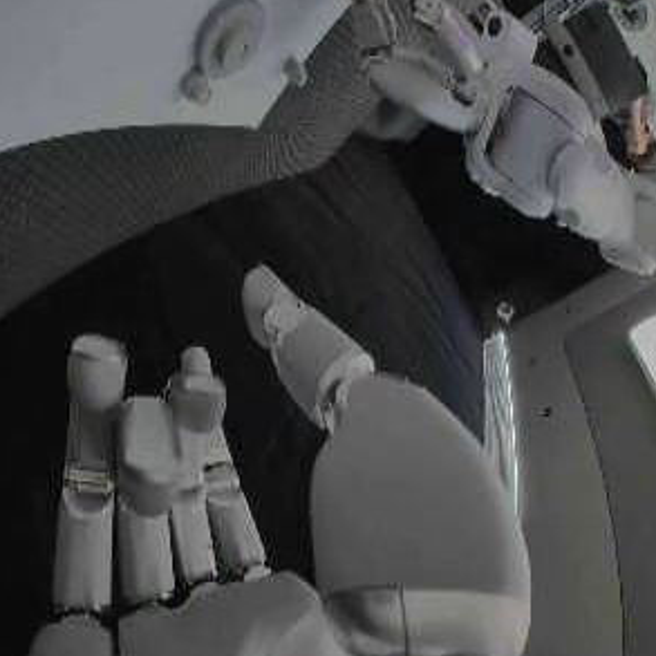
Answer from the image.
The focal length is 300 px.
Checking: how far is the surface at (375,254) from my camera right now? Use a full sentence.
Along the camera's viewing axis, the surface at (375,254) is 168.6 centimetres out.
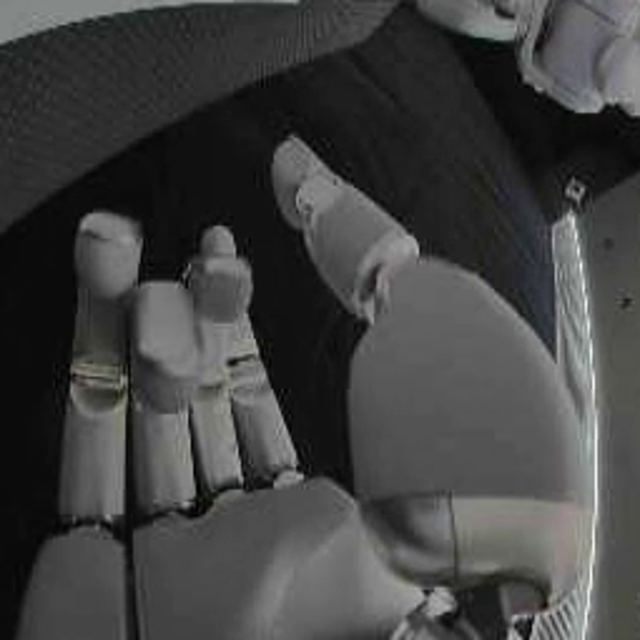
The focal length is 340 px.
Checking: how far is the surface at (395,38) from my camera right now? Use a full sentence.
Along the camera's viewing axis, the surface at (395,38) is 152.5 centimetres out.
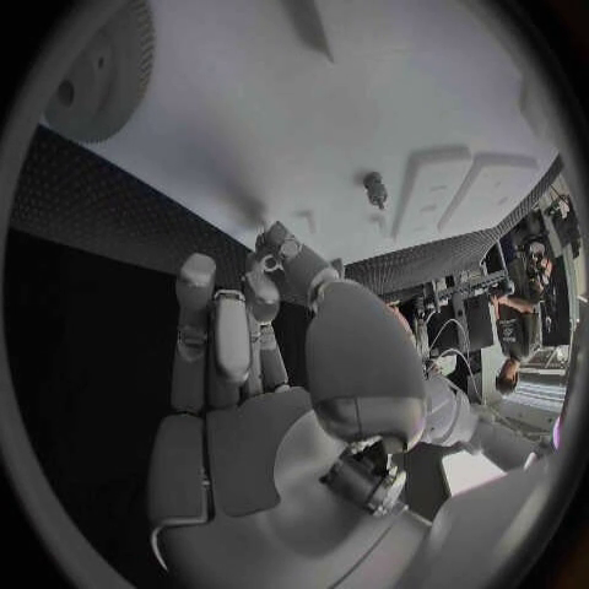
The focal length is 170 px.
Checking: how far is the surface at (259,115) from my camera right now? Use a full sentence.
Along the camera's viewing axis, the surface at (259,115) is 6.1 centimetres out.
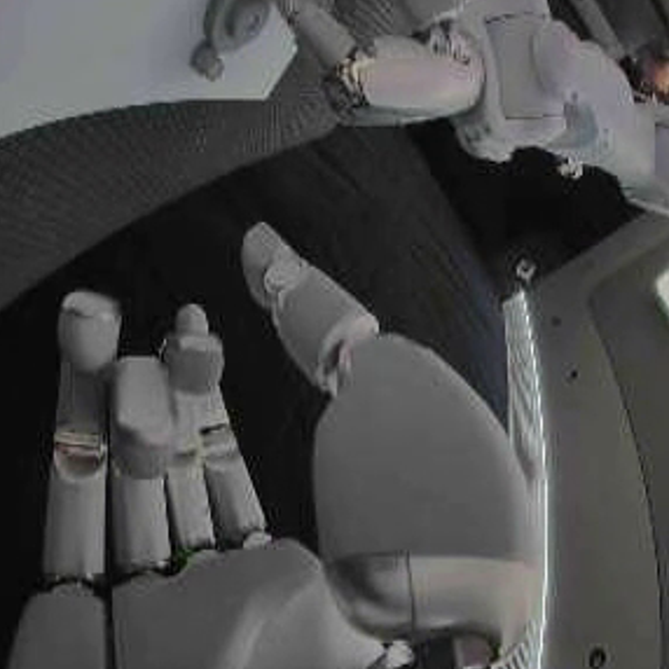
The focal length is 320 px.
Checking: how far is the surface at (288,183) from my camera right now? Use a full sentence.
Along the camera's viewing axis, the surface at (288,183) is 113.5 centimetres out.
